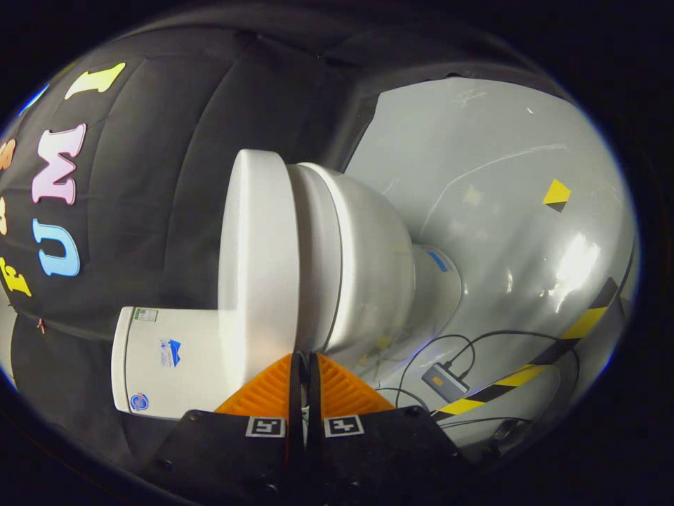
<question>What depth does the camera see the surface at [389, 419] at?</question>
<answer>61 mm or so.</answer>
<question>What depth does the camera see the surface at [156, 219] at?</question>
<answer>619 mm or so.</answer>
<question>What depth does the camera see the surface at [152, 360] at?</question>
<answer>307 mm or so.</answer>
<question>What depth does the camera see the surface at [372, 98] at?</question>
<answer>697 mm or so.</answer>
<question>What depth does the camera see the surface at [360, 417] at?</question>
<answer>64 mm or so.</answer>
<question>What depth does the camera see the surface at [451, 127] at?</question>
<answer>467 mm or so.</answer>
